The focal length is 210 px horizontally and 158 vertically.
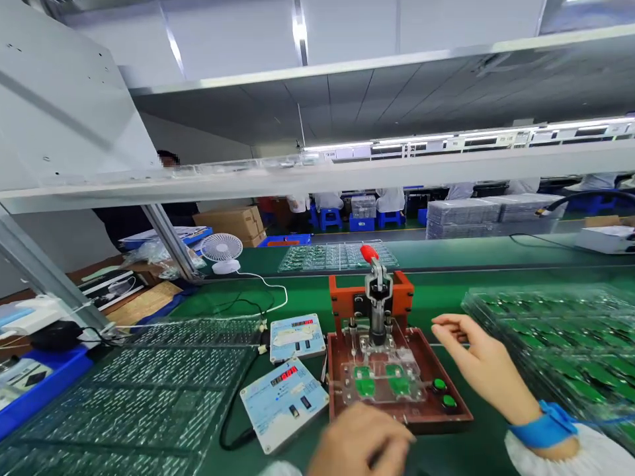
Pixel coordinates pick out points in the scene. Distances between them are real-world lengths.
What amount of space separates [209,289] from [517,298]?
106.4cm

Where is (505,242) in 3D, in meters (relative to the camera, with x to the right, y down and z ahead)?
(1.028, 0.035, 1.089)

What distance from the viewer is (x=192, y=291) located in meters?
0.891

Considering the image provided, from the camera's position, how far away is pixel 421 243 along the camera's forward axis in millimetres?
1175

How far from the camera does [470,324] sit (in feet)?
0.892

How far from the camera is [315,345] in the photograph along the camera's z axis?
1.483 feet

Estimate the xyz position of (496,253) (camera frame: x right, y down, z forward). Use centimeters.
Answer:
(95.6, 11.0, 106.5)

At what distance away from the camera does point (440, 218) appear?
2.119 meters

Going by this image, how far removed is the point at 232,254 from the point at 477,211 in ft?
7.737

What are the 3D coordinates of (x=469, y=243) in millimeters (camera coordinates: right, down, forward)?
(839, 39, 1110)

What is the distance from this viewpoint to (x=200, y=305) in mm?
780

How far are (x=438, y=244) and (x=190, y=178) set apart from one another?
3.985ft

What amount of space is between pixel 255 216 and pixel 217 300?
1780mm

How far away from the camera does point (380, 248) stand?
1.001 metres

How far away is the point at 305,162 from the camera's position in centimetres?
31.1

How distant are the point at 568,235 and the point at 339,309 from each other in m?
1.455

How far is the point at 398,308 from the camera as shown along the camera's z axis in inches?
12.40
